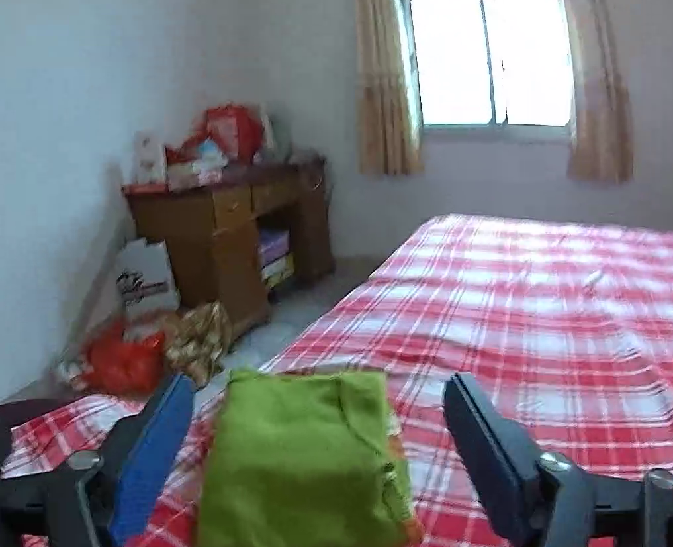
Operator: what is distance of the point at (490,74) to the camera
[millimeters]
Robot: Approximately 2068 mm.
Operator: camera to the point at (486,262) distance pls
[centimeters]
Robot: Around 104.5 cm.
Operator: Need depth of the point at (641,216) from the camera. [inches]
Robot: 71.9 in, roughly.
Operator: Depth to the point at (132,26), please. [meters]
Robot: It's 1.698 m away.
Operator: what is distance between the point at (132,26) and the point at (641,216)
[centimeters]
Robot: 300.1 cm or so.
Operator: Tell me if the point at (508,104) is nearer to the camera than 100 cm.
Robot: No.
